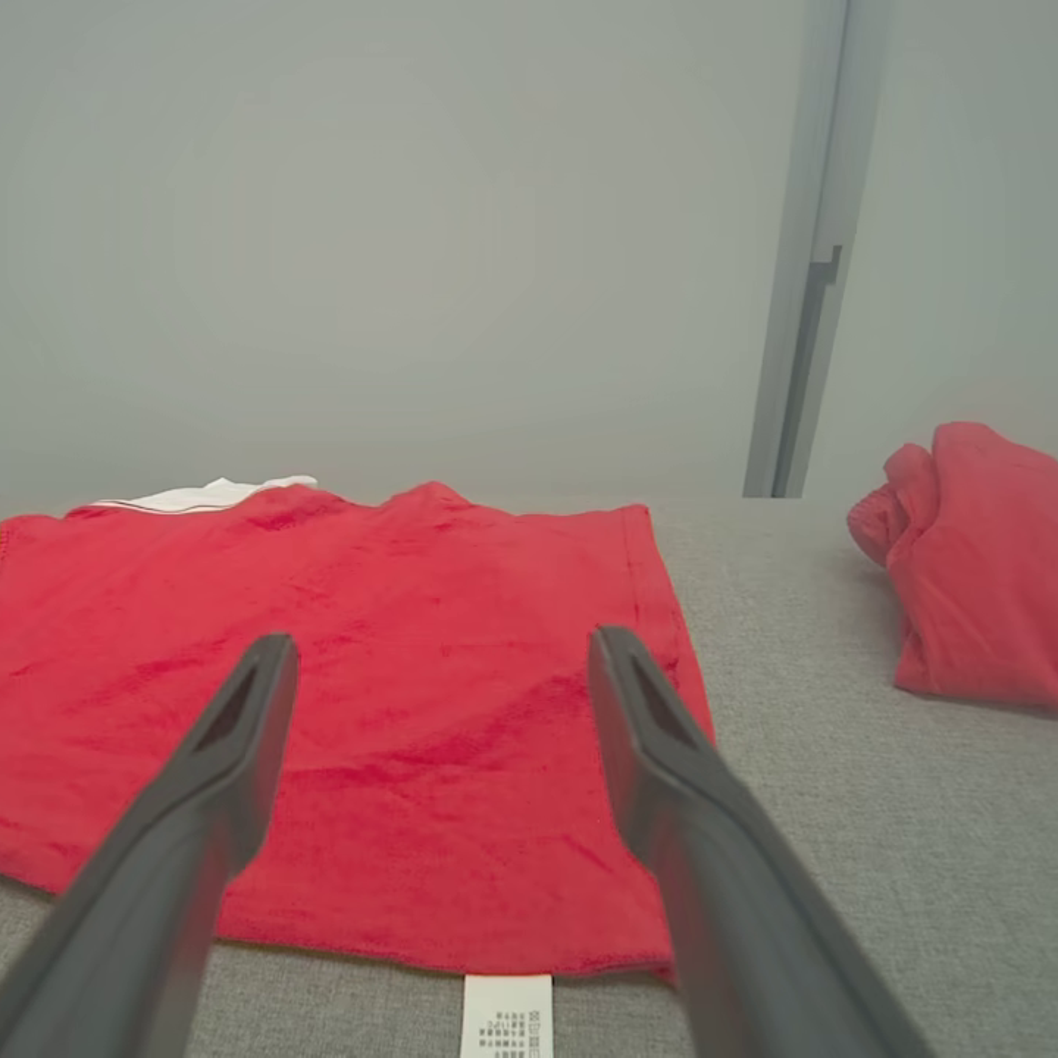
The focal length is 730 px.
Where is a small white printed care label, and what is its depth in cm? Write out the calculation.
Pixel: (509, 1001)
Edge pixels: (463, 1016), (551, 1016)
Span in the image = 551 - 463 = 88 px
True span: about 2.4 cm
Distance from the camera = focal length * true span / span in the image = 730 * 2.4 / 88 = 19.9 cm
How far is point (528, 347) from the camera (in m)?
0.76
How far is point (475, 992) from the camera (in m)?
0.20
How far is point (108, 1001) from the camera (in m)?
0.06
